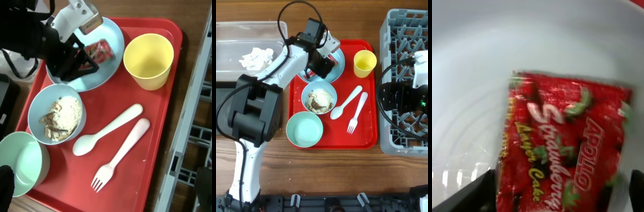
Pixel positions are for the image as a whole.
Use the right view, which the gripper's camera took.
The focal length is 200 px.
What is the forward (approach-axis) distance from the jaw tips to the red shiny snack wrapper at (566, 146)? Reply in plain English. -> Moving straight along its axis, the tool tip reaches the level of the red shiny snack wrapper at (566, 146) after 0.6 cm.
